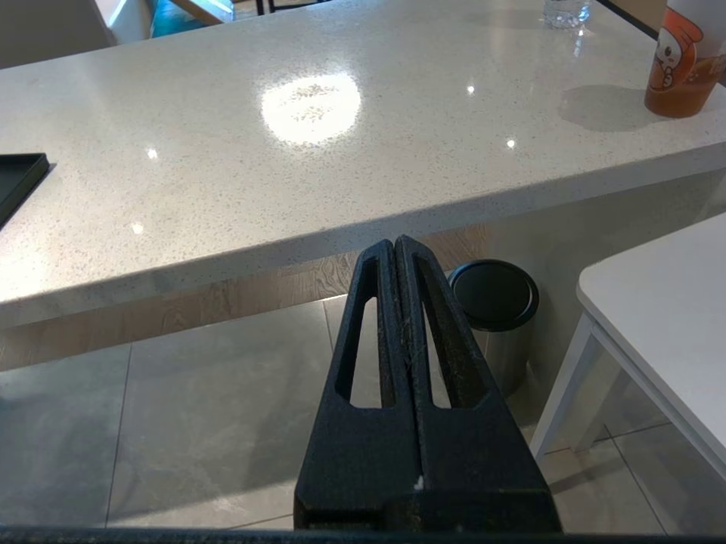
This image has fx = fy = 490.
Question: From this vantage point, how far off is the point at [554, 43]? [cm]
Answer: 63.2

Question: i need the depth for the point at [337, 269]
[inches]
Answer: 58.0

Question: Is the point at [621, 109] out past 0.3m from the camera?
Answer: yes

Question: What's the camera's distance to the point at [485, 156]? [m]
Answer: 0.491

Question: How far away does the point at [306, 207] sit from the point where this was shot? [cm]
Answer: 46.9

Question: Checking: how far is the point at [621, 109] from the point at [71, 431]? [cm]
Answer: 136.1

